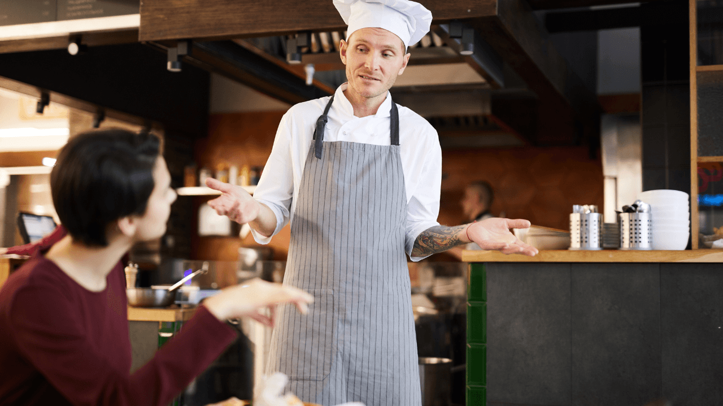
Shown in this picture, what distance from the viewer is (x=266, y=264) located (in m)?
3.92

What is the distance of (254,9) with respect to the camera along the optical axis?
2871 millimetres

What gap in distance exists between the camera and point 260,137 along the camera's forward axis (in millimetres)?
6316

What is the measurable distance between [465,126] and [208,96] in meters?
2.89

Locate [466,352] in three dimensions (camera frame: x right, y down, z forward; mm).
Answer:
(435, 617, 2594)

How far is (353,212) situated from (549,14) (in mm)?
3664

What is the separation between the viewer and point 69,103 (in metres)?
4.81

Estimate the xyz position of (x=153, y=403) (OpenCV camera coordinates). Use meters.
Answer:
(-0.27, 0.26, 0.80)

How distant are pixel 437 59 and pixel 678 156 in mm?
1917

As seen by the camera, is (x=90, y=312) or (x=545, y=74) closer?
(x=90, y=312)

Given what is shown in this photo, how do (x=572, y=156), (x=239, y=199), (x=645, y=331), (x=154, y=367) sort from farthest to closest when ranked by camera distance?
(x=572, y=156) > (x=645, y=331) > (x=239, y=199) > (x=154, y=367)

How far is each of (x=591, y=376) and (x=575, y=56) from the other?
3.61 metres

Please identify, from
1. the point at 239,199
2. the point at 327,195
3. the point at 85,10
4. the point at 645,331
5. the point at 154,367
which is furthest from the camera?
the point at 85,10

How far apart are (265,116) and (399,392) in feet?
16.9

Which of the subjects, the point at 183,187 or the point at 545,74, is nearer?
the point at 545,74

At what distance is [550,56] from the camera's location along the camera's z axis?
3.79m

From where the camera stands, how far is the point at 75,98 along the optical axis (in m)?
4.68

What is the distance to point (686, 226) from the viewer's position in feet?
8.35

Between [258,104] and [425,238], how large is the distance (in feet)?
16.6

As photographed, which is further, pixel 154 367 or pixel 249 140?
pixel 249 140

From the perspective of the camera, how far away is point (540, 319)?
100 inches

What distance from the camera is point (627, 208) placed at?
2.61m

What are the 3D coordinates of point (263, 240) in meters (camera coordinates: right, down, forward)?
(-0.26, 0.10, 1.67)
